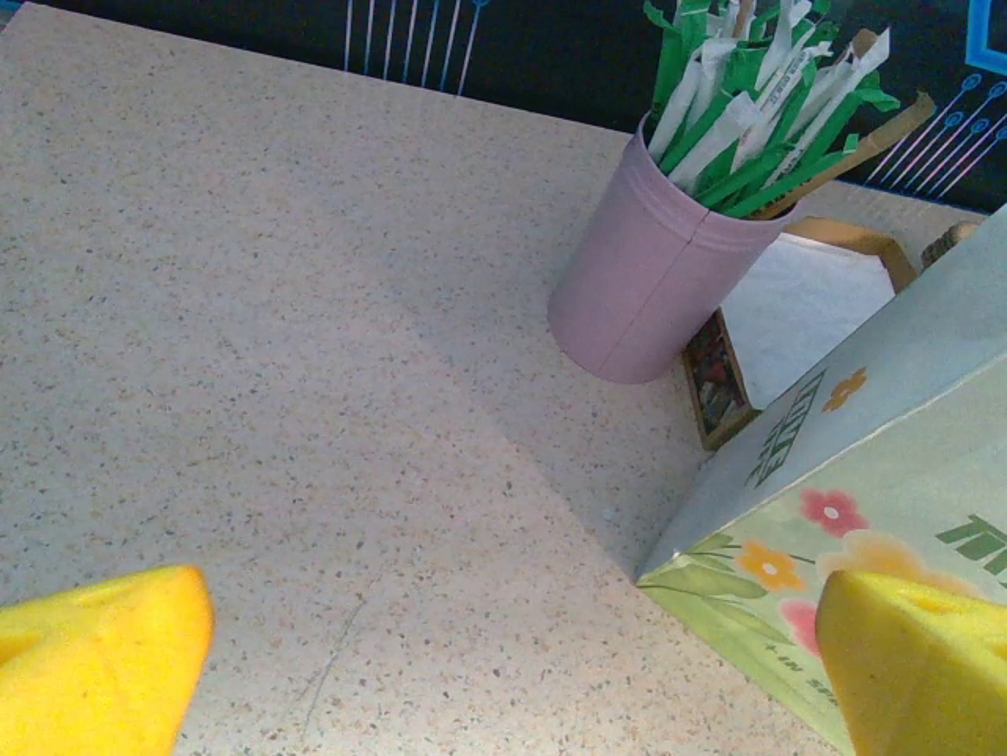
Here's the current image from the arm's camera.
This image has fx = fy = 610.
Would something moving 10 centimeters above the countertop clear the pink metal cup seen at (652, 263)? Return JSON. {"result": false}
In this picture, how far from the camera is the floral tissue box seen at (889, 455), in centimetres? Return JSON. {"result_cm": 20.4}
